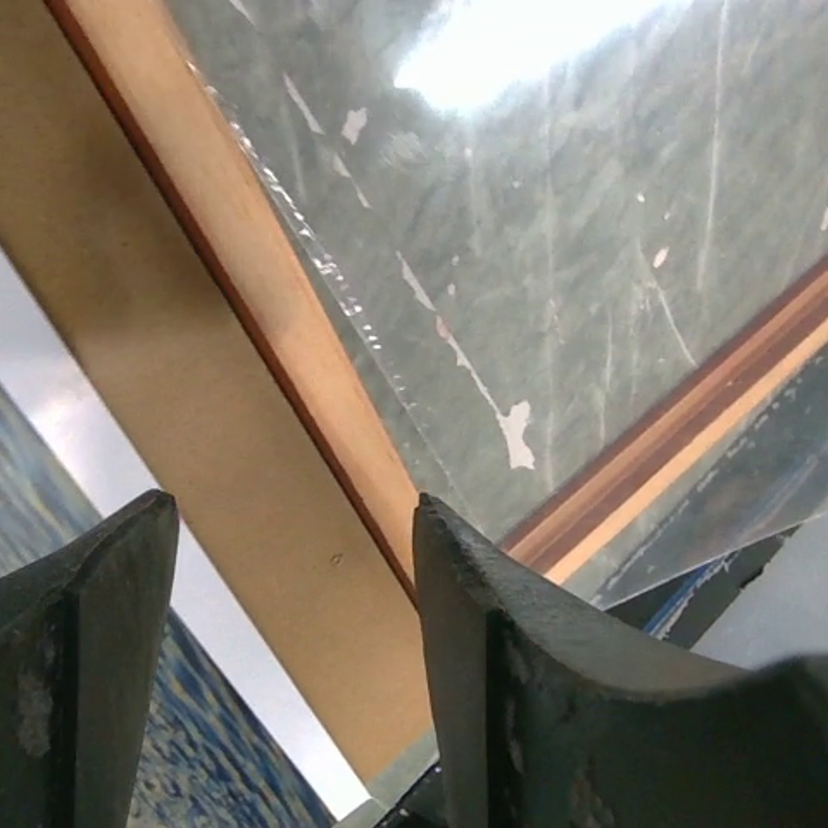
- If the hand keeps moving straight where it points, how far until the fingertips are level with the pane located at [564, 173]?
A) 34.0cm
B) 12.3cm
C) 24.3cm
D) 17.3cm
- B
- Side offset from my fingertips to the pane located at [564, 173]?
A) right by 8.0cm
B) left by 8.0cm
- A
